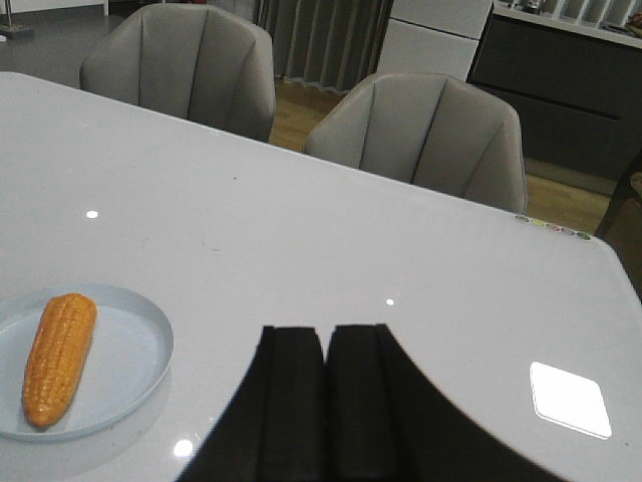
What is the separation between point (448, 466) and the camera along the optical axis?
6.6 centimetres

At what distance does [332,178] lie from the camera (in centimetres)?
92.5

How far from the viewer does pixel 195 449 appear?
419 millimetres

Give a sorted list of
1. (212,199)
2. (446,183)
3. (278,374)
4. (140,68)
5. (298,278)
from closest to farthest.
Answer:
(278,374) < (298,278) < (212,199) < (446,183) < (140,68)

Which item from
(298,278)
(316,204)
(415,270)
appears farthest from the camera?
(316,204)

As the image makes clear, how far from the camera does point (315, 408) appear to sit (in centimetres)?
8.4

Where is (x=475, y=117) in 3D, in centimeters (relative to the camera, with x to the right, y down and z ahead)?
(33.7, -23.7, 105.6)

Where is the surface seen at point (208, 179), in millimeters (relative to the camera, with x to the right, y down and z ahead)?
(-183, -84, 827)

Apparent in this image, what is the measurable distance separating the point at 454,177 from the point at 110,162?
693mm

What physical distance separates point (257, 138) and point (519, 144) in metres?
0.58

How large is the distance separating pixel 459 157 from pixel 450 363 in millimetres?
614

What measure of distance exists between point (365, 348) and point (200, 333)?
1.505 ft

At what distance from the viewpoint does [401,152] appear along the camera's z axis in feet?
3.63

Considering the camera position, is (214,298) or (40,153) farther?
(40,153)

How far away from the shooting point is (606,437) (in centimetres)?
51.8

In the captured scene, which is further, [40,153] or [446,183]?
[446,183]

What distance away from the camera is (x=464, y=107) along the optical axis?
3.496 feet

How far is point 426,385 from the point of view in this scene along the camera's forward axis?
0.09 metres

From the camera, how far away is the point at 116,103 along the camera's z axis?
1.03 meters

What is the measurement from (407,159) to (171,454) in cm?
84.5

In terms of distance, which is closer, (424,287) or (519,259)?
(424,287)

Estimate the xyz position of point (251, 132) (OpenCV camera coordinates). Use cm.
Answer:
(-15.9, -23.3, 118.2)

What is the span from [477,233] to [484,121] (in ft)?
1.05
